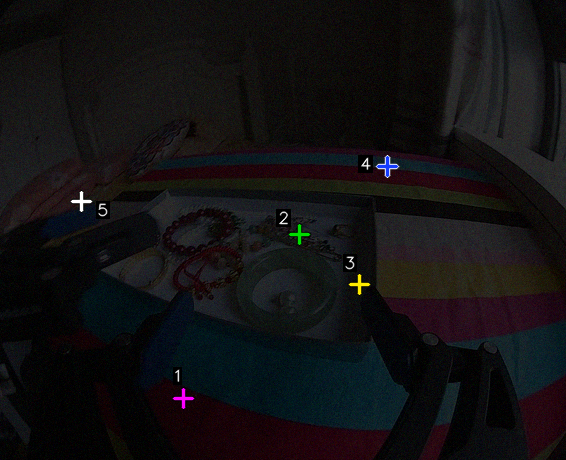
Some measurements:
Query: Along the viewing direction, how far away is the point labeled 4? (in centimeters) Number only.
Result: 39.5
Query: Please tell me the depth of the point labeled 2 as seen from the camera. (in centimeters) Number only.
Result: 23.5
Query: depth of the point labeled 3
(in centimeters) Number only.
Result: 18.7
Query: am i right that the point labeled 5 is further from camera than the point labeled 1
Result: Yep
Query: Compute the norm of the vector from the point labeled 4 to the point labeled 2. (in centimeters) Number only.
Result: 26.9
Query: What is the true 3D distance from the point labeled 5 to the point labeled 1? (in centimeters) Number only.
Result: 132.6
